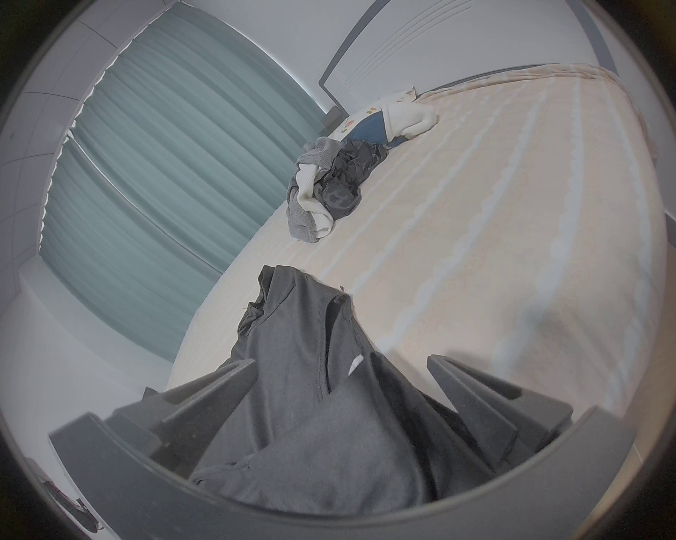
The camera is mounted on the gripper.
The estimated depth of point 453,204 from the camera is 0.176 m.
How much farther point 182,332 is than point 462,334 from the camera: 1.581 m.
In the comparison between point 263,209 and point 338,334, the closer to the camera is point 338,334.
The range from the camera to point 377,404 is 0.109 m.
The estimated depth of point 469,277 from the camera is 0.124 m.
